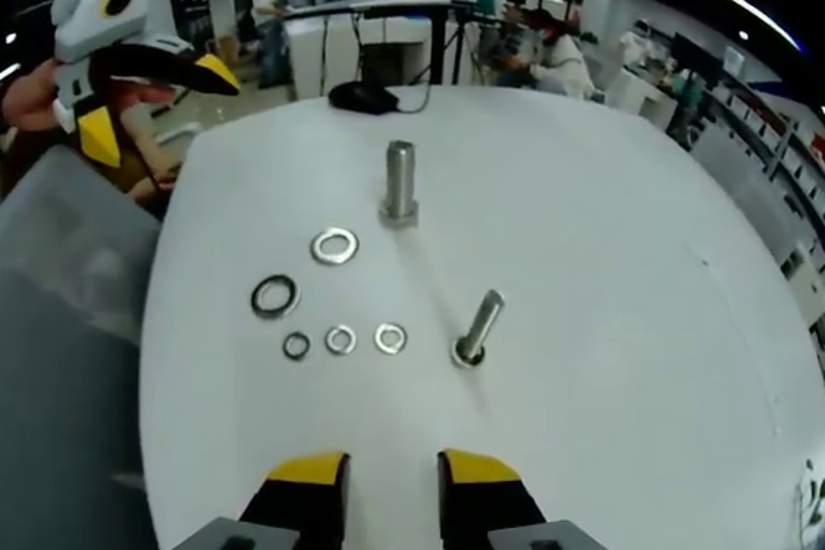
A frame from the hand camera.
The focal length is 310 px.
Q1. What's the camera depth reading for the small washer at (335, 233)? A rough figure will do.
A1. 23 cm.

Q2. Find the true width of the small washer at (335, 233). A rough figure will do.
A2. 3 cm.

